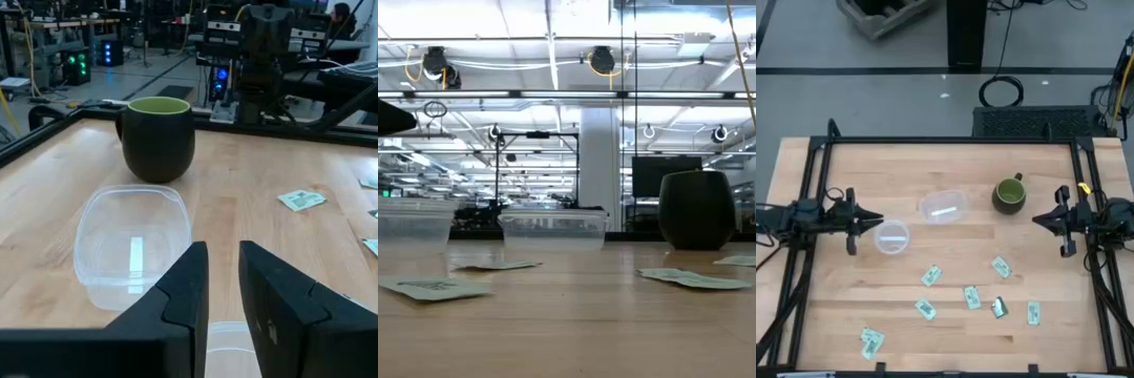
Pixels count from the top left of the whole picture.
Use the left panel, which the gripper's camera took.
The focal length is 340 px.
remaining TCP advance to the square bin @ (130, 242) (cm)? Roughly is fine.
22
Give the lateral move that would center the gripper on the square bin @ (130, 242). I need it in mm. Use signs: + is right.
-74
